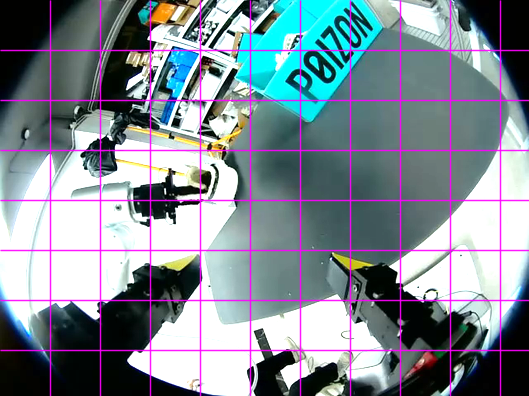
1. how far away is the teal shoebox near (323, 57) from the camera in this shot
about 27.2 cm
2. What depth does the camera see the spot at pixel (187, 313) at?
about 115.2 cm
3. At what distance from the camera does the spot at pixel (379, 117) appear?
about 25.9 cm
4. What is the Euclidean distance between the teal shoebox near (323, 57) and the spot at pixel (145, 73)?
about 246.2 cm
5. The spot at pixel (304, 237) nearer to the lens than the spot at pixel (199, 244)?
yes
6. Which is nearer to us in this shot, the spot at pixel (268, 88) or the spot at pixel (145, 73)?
the spot at pixel (268, 88)
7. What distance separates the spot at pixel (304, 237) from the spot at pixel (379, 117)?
about 30.0 cm
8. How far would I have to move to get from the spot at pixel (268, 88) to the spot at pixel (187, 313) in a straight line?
about 165.1 cm
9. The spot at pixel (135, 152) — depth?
about 176.7 cm
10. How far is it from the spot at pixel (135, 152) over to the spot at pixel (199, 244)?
about 191.5 cm
